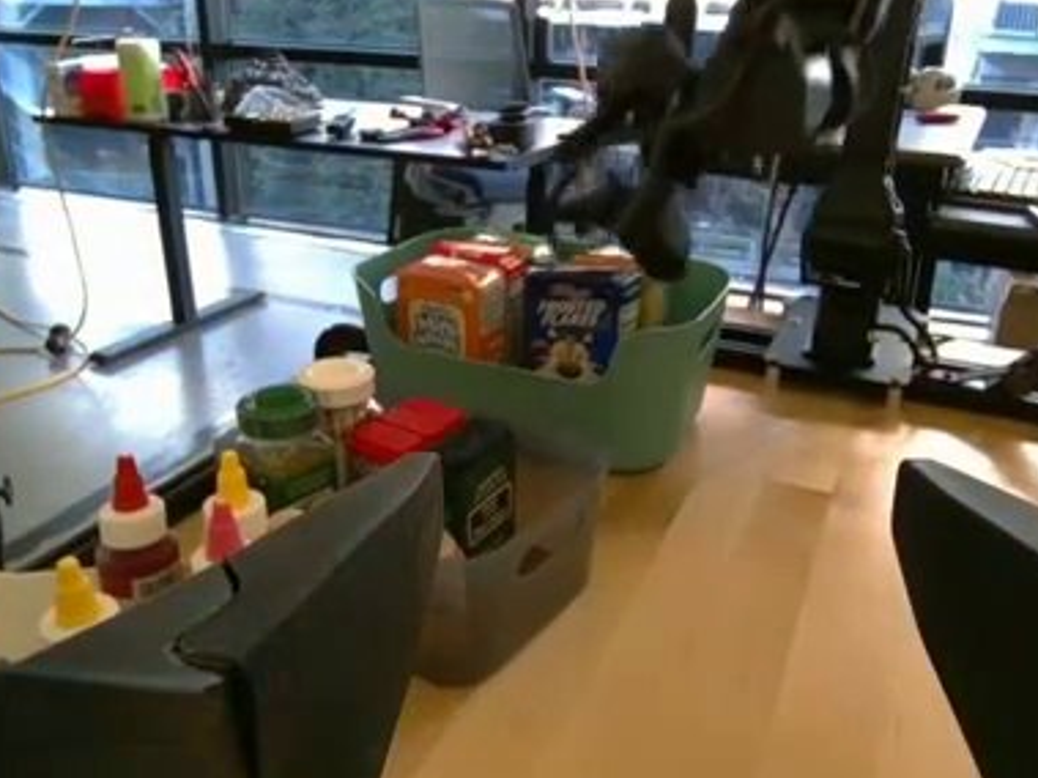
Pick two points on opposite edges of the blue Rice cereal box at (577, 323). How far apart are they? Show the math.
Actual size ≈ 8.5 cm
Edges: (527, 323), (636, 323)
Apparent size = 636 − 527 = 109 px
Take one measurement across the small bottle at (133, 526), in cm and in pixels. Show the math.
Actual size ≈ 2.9 cm
Edges: (99, 537), (164, 518)
Apparent size = √((164 − 99)² + (537 − 518)²) = 68 px
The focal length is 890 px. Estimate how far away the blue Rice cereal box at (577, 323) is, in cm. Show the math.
Distance from the camera = focal length × actual size ÷ apparent size = 890 × 8.5 ÷ 109 = 69.4 cm
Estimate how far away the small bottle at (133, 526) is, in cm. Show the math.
Distance from the camera = focal length × actual size ÷ apparent size = 890 × 2.9 ÷ 68 = 38.0 cm
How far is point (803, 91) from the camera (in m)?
0.458
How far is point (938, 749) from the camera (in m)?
0.416
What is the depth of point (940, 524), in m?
0.093
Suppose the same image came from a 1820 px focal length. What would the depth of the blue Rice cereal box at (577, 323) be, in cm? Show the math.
Distance from the camera = focal length × actual size ÷ apparent size = 1820 × 8.5 ÷ 109 = 141.9 cm
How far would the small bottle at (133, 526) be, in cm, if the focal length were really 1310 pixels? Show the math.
Distance from the camera = focal length × actual size ÷ apparent size = 1310 × 2.9 ÷ 68 = 55.9 cm
